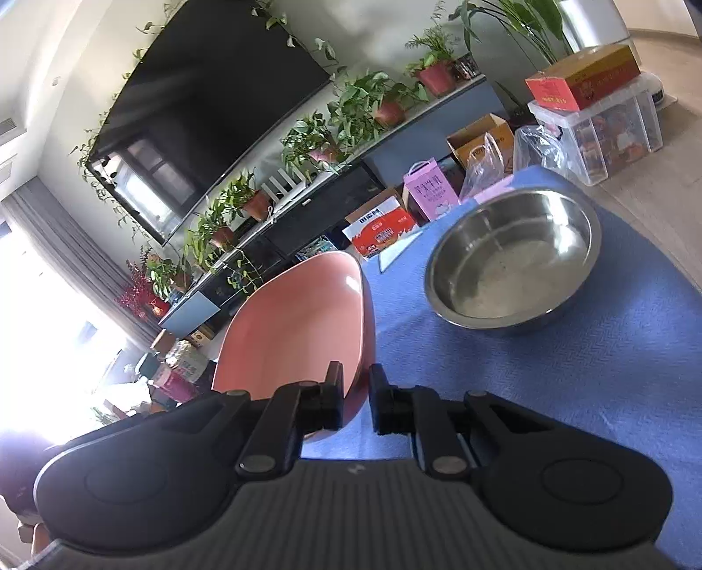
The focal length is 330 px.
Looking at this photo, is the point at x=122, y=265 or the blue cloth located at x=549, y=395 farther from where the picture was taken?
the point at x=122, y=265

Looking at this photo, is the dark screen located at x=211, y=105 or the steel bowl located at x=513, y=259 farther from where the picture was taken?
the dark screen

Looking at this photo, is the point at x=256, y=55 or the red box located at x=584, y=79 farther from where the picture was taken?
the point at x=256, y=55

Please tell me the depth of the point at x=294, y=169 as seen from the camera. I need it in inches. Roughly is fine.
57in

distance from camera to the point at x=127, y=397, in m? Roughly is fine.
1.06m

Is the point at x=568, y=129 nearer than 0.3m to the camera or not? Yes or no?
no

